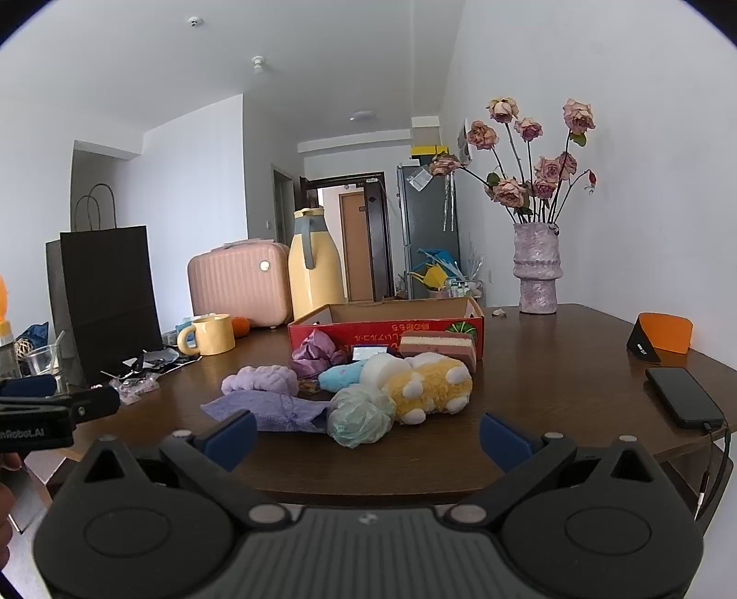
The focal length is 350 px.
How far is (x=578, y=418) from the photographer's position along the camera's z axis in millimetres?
318

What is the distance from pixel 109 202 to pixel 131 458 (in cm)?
448.6

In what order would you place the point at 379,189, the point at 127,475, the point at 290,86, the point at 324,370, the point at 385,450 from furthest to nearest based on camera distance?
the point at 379,189, the point at 290,86, the point at 324,370, the point at 385,450, the point at 127,475

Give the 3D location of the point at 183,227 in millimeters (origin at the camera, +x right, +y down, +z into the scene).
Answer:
(-1892, -1051, 3006)

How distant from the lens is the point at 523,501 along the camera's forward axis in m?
0.061

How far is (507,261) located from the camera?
5.844 feet

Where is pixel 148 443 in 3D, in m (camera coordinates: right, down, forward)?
(-0.266, 0.136, 0.334)

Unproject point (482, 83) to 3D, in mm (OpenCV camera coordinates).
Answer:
(682, -1482, 1579)

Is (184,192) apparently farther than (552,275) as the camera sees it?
Yes

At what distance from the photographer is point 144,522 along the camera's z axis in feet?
0.157

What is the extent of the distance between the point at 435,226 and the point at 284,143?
7.678 ft

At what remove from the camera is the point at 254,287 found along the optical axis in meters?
0.903

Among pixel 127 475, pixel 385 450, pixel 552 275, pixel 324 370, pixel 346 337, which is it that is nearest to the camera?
pixel 127 475

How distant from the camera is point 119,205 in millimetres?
2997

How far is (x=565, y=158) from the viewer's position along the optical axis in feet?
2.152

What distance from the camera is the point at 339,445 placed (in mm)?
331

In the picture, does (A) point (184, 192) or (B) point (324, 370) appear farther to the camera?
(A) point (184, 192)

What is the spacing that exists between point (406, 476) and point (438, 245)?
3.300 meters

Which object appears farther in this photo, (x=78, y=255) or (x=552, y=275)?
(x=552, y=275)

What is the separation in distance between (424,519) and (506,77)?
180.3 cm

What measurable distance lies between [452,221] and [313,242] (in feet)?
9.119

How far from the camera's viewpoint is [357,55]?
88.67 inches

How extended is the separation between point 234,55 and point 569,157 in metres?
2.746
